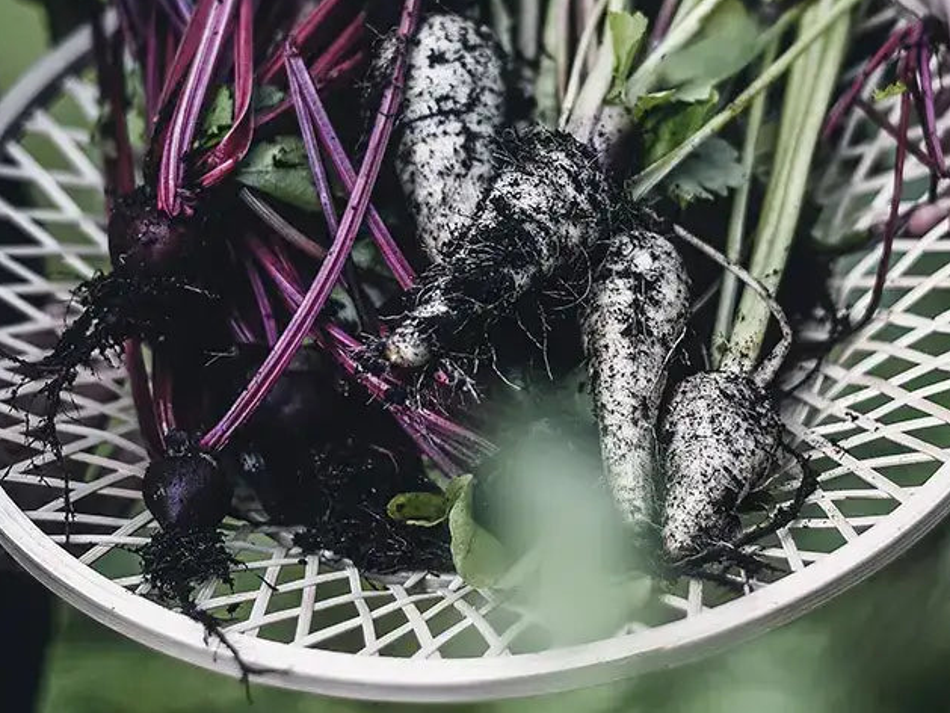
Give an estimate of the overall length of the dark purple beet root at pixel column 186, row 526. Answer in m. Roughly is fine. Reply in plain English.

Taking its longest dimension, the dark purple beet root at pixel column 186, row 526 measures about 0.06 meters.

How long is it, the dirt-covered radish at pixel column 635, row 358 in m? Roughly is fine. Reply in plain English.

The estimate for the length of the dirt-covered radish at pixel column 635, row 358 is 0.11 meters.

